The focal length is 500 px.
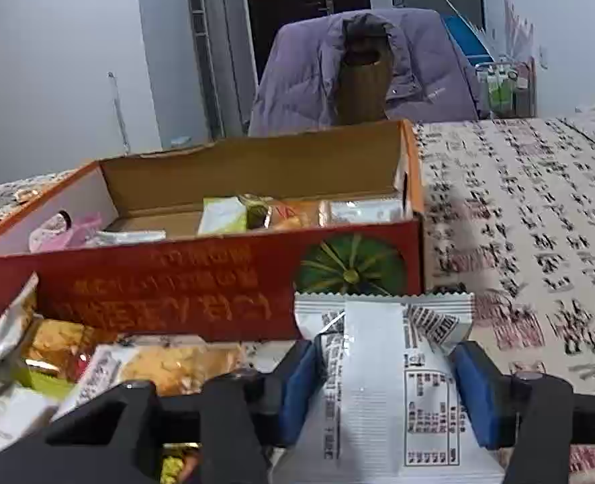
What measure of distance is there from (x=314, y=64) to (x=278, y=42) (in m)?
0.134

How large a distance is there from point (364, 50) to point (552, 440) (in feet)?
4.118

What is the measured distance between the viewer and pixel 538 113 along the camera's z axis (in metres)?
1.808

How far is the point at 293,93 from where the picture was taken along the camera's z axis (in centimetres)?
123.0

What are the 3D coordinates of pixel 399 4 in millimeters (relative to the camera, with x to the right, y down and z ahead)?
(583, -1471, 2802)

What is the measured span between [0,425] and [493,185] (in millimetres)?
439

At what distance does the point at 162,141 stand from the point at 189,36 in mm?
934

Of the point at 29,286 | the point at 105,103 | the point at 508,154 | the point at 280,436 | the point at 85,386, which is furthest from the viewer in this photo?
the point at 105,103

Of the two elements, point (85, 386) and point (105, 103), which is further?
point (105, 103)

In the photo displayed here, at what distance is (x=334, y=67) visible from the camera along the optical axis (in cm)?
118.6

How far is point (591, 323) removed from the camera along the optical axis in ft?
0.784

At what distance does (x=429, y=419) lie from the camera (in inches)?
4.20

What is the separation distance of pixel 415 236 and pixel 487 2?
2.860 meters

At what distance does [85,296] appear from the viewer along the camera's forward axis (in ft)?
0.960

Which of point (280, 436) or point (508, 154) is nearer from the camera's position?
point (280, 436)

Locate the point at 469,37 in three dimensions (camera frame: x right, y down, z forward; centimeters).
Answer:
(80.3, -99.6, 217.0)

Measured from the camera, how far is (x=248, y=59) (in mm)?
4603

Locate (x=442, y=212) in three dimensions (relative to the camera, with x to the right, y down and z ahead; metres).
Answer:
(0.121, -0.025, 0.409)

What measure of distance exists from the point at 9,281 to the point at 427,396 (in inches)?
11.71

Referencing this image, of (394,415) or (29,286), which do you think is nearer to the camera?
(394,415)

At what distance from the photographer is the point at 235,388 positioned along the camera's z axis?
91 mm

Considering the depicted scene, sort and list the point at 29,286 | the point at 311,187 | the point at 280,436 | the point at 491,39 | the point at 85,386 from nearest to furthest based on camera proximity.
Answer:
the point at 280,436
the point at 85,386
the point at 29,286
the point at 311,187
the point at 491,39

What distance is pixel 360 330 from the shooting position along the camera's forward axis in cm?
12.8
